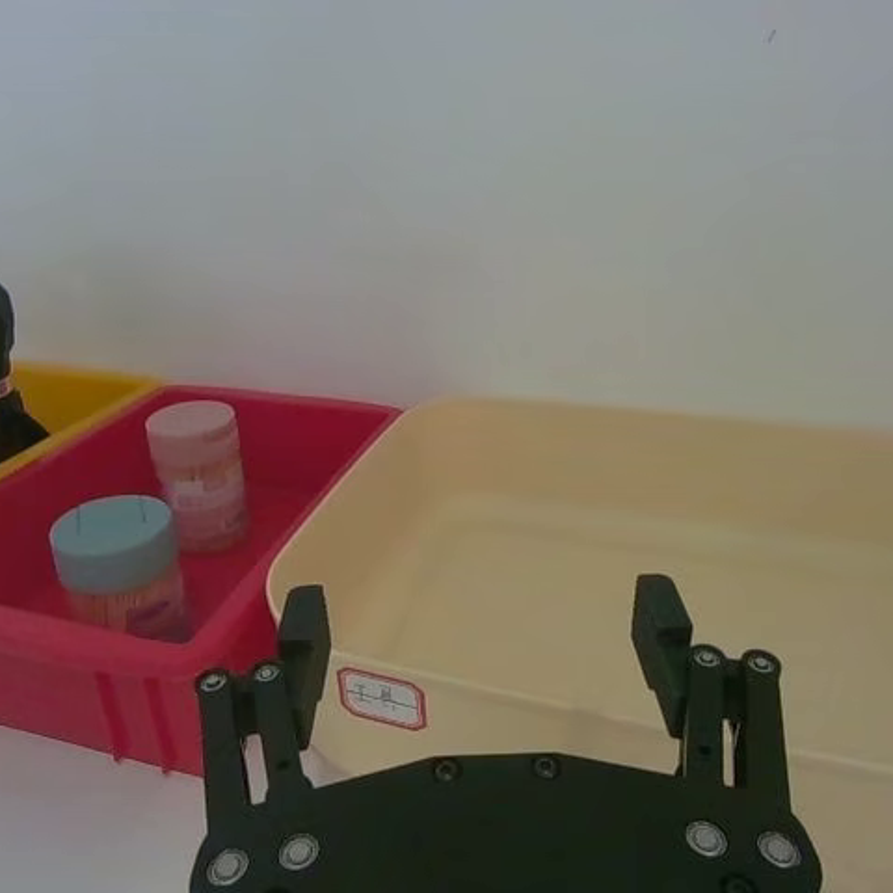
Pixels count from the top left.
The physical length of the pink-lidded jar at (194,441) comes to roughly 3 inches.
